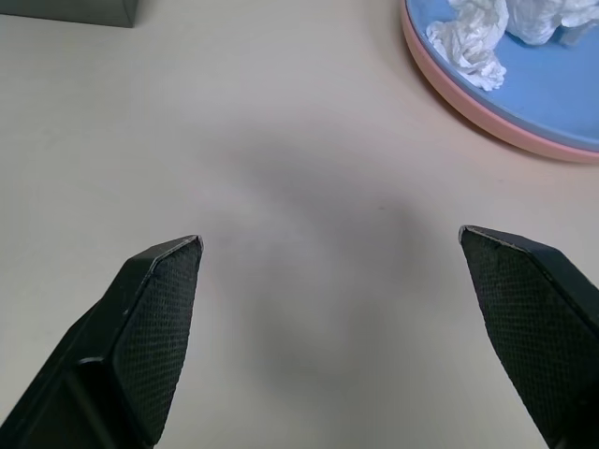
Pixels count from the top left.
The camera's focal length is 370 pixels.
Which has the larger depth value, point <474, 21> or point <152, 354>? Point <474, 21>.
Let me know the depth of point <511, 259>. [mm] 77 millimetres.
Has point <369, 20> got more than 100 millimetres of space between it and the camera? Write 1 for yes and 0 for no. 1
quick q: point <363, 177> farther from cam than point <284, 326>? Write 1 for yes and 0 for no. 1
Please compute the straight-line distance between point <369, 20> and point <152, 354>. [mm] 248 millimetres.
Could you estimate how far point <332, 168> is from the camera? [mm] 194 millimetres.
